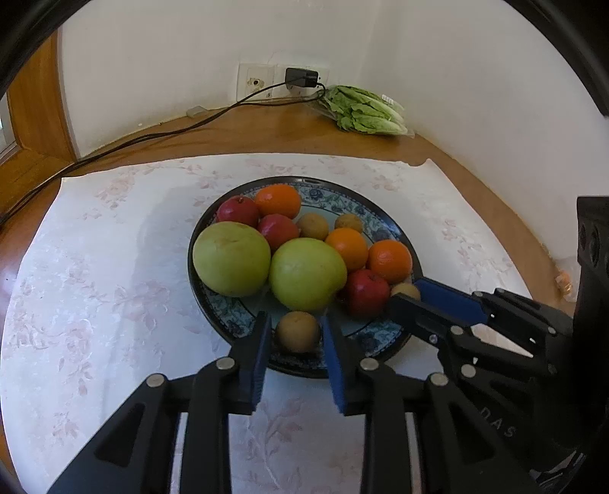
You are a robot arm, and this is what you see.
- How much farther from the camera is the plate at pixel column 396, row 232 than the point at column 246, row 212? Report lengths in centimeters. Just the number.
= 4.6
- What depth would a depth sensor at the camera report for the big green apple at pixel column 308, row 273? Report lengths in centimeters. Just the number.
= 12.2
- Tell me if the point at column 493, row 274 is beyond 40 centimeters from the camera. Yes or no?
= no
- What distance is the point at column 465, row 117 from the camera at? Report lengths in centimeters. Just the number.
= 39.6
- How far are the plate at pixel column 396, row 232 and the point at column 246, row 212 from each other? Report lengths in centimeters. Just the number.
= 13.1
